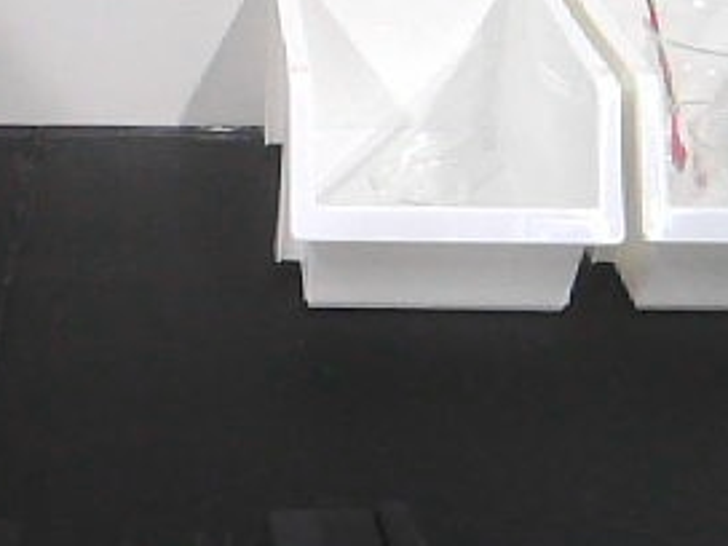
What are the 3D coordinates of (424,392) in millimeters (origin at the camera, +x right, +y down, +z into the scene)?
(27, 55, 619)

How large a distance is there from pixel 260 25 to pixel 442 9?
0.108 meters

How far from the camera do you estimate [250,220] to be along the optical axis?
738mm

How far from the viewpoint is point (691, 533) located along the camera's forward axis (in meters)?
0.558

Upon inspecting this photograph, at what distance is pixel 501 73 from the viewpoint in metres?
0.771

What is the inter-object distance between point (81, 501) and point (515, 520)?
0.176 metres

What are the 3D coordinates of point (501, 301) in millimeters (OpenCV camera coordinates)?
(68, 14, 684)

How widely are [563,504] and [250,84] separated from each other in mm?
366

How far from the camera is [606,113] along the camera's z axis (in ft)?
2.114

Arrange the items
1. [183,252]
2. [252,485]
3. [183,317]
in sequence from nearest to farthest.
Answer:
[252,485], [183,317], [183,252]

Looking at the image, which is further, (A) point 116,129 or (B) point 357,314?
(A) point 116,129

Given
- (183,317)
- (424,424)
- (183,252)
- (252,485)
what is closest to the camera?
(252,485)

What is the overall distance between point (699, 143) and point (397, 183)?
6.97 inches

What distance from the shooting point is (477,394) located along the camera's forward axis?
622mm

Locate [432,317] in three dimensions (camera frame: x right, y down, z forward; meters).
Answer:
(0.033, 0.022, 0.671)

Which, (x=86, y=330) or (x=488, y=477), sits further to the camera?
(x=86, y=330)

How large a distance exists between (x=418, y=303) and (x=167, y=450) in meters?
0.168

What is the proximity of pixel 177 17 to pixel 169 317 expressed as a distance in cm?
22.4

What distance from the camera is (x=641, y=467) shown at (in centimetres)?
59.0

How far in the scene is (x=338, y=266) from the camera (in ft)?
2.157

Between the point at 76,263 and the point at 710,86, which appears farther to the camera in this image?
the point at 710,86

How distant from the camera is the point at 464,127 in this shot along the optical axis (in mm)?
787

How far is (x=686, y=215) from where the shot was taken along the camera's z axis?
649mm
